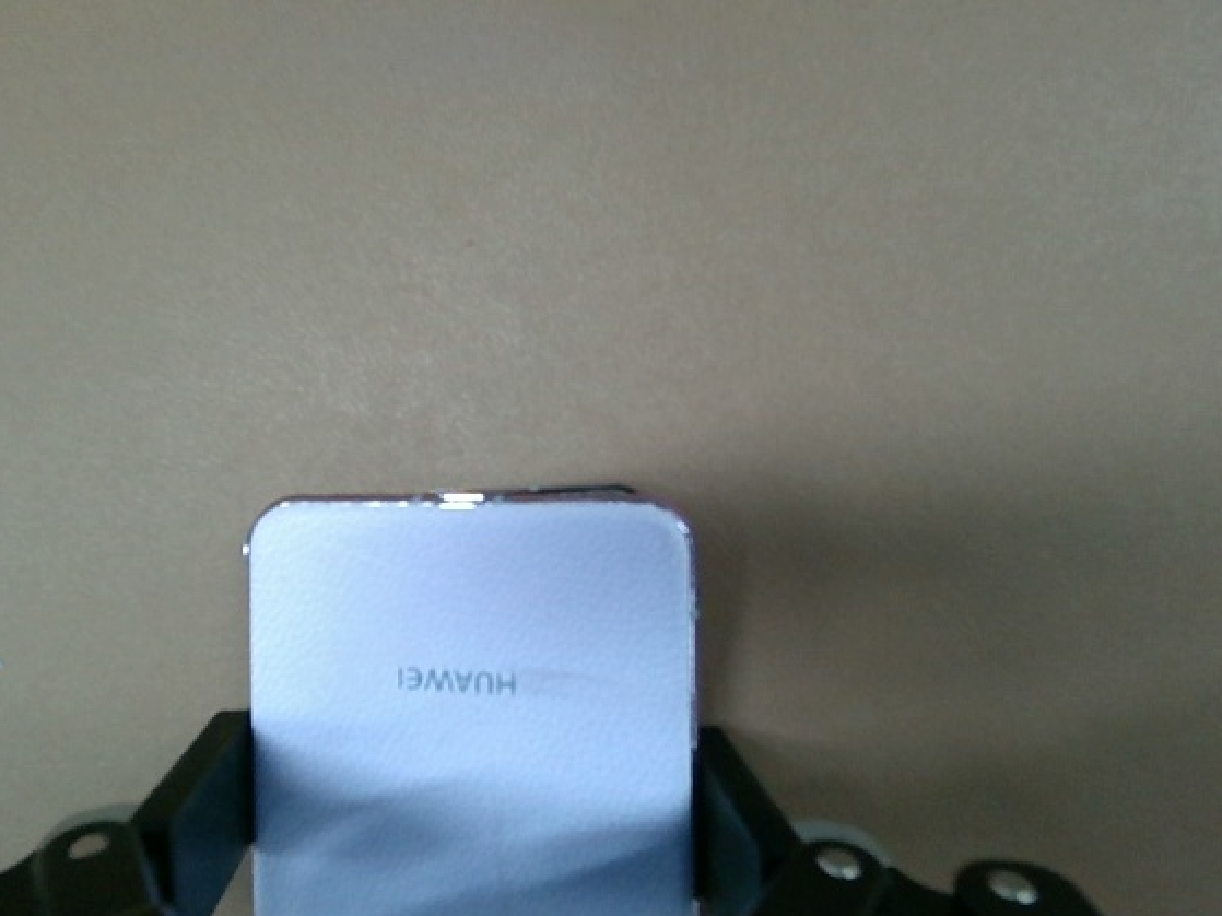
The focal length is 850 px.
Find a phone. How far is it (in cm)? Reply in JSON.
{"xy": [475, 656], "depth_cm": 13.6}
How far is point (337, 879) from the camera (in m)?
0.14
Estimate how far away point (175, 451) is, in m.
0.16
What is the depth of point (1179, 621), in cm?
13.8
